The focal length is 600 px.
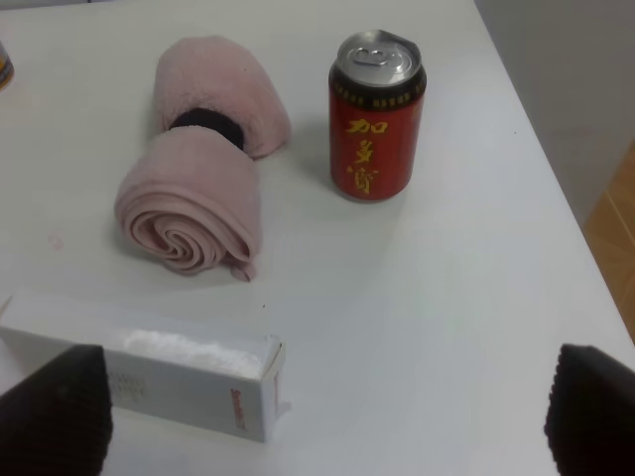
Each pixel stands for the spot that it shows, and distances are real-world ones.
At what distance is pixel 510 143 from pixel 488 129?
22mm

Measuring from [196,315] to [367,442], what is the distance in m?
0.136

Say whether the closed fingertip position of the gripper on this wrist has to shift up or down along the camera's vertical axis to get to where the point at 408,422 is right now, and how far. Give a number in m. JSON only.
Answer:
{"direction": "down", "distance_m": 0.075}

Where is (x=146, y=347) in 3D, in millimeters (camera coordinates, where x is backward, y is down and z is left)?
(-300, 53, 84)

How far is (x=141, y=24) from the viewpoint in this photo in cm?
59.6

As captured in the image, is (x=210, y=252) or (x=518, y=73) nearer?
(x=210, y=252)

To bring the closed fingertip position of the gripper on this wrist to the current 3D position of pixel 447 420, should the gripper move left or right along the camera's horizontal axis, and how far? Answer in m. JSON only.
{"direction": "right", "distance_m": 0.073}

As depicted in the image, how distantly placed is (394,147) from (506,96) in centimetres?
17.4

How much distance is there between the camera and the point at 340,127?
401mm

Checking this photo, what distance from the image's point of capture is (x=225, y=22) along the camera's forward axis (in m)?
0.596

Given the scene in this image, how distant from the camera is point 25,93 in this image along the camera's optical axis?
53.5 centimetres

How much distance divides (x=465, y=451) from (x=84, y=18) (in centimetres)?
53.4

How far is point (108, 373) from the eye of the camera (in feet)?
1.061

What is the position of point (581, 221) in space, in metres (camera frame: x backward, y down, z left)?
(-1.182, -0.039, -0.522)

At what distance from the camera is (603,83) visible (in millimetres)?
867

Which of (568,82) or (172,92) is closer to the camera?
(172,92)

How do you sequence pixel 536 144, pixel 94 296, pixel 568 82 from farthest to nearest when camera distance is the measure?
pixel 568 82 > pixel 536 144 > pixel 94 296

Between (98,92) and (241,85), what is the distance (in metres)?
0.172

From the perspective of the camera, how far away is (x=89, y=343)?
0.994 feet

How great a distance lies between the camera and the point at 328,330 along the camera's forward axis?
0.389m

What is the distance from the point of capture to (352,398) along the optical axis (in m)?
0.361

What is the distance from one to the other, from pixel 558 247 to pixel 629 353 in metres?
0.086

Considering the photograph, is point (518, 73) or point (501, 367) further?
point (518, 73)

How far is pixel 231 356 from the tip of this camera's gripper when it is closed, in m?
0.184

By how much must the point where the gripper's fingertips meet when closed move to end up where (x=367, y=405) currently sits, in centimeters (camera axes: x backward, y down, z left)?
(-23.8, 6.7, -2.7)

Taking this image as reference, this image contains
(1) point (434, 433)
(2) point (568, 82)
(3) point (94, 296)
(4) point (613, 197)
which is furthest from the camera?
(4) point (613, 197)

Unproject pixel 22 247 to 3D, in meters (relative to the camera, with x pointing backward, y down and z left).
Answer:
(-0.432, 0.004, 0.209)
